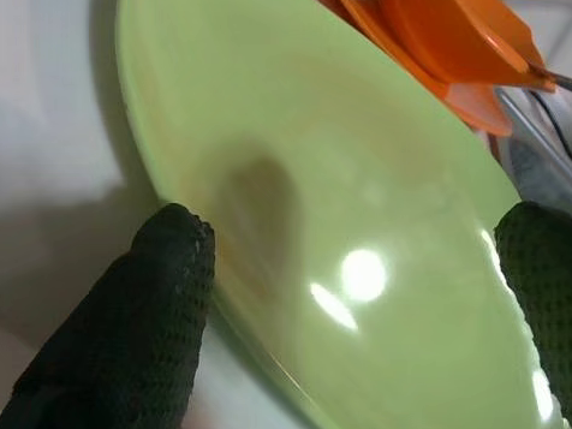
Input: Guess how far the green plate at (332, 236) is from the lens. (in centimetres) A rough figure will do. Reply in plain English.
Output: The green plate at (332, 236) lies at roughly 16cm from the camera.
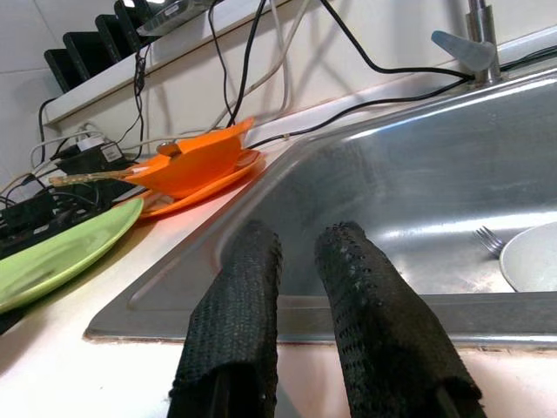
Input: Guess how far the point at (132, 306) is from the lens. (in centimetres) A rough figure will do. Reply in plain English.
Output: The point at (132, 306) lies at roughly 22cm from the camera.
